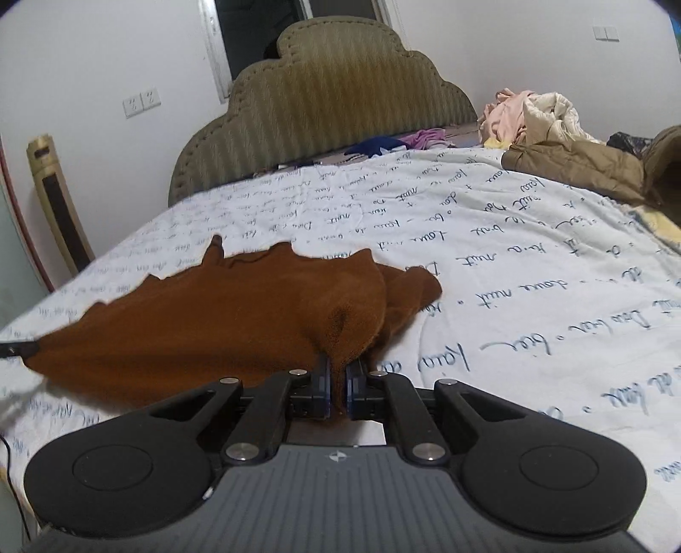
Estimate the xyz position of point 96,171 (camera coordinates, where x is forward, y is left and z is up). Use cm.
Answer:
(105.7, 108.4, 51.3)

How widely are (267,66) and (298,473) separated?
1657 mm

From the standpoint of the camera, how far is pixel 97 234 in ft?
3.78

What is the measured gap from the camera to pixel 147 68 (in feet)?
3.31

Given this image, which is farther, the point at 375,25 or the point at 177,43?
the point at 375,25

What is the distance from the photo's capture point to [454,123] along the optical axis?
6.398ft

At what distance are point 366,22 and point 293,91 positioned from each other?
0.70 m

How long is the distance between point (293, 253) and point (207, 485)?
384 millimetres

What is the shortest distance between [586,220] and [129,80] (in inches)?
65.83

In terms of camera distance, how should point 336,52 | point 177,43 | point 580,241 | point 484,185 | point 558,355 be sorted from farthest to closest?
point 336,52 > point 177,43 > point 484,185 > point 580,241 > point 558,355

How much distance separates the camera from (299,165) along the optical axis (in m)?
1.33

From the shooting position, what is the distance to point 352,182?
674mm

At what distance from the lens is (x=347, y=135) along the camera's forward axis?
5.228ft

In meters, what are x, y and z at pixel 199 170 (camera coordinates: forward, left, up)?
(1.285, 0.624, 0.525)

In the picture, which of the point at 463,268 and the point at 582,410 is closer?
the point at 582,410

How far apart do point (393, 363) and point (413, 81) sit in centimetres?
203.3

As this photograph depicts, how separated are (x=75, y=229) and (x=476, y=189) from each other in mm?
1343

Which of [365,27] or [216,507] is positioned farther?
[365,27]

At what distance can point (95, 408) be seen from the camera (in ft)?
0.65

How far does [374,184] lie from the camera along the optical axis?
0.63 meters

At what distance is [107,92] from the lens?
3.112ft

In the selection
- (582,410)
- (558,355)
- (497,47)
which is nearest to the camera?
(582,410)

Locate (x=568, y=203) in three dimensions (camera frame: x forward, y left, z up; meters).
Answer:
(0.348, -0.327, 0.115)
